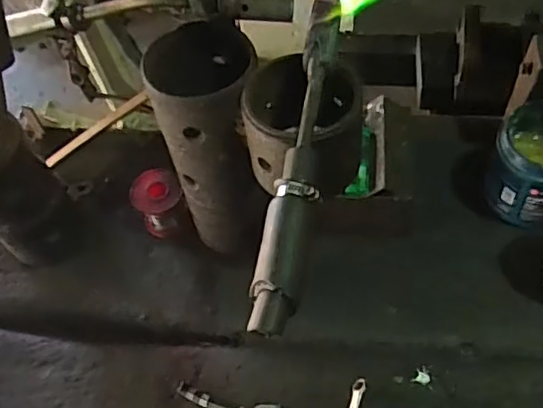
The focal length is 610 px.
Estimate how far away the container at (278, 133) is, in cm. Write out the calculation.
Opposite edges: (272, 60), (272, 195)
Real span: about 10.5 cm
Apparent span = 195 - 60 = 135 px
Depth = focal length * real span / apparent span = 610 * 10.5 / 135 = 47.4 cm
